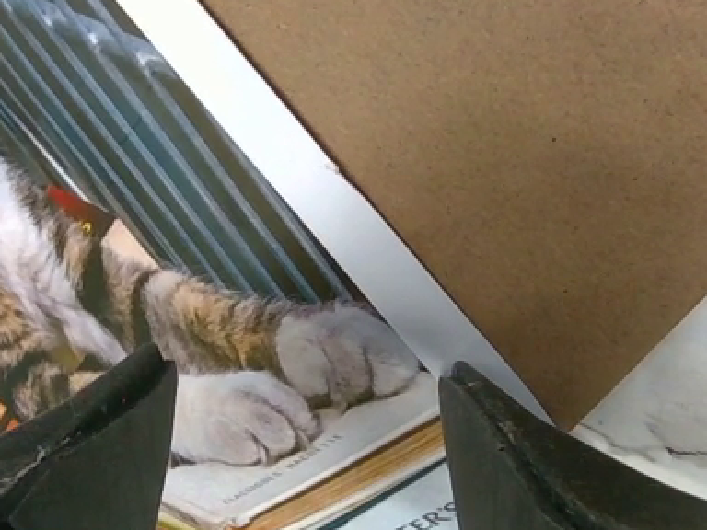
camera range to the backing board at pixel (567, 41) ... 11.1 cm.
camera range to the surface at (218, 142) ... 14.9 cm.
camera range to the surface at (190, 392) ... 19.1 cm.
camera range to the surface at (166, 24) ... 14.2 cm.
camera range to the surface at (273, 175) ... 14.6 cm.
